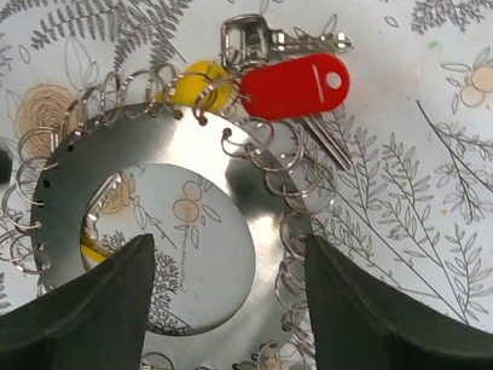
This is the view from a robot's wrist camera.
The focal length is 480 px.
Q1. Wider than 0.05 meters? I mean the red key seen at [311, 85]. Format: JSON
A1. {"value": false}

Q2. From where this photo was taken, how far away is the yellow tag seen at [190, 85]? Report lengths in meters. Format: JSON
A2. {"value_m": 0.208}

